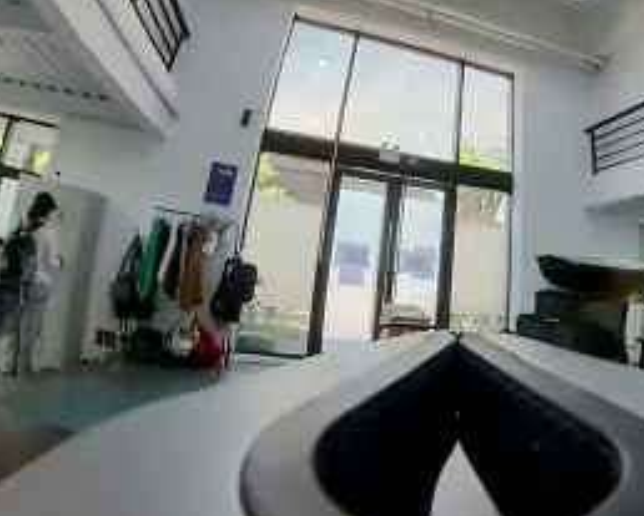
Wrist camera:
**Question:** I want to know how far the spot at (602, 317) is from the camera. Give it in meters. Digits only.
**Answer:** 2.365

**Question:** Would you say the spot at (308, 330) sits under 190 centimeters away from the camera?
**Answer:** Nope

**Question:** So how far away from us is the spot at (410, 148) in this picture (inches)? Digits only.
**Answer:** 183.6

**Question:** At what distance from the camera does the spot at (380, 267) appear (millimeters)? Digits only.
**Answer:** 4643

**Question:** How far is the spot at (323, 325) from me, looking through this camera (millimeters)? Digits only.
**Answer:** 4572

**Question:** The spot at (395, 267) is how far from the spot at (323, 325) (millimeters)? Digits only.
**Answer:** 1086

